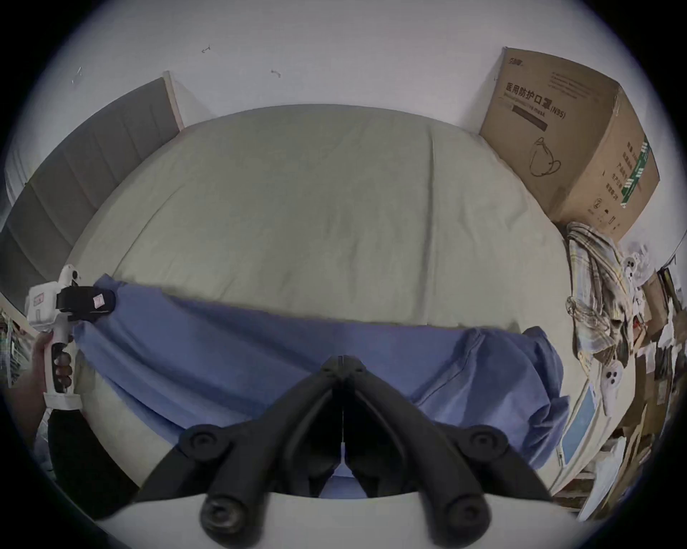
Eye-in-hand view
* **viewer distance to point (284, 103) (cm):** 65.7
* **viewer distance to point (490, 329) (cm):** 18.8
* **viewer distance to point (391, 308) (cm):** 20.0
* **viewer distance to point (305, 164) (cm):** 34.2
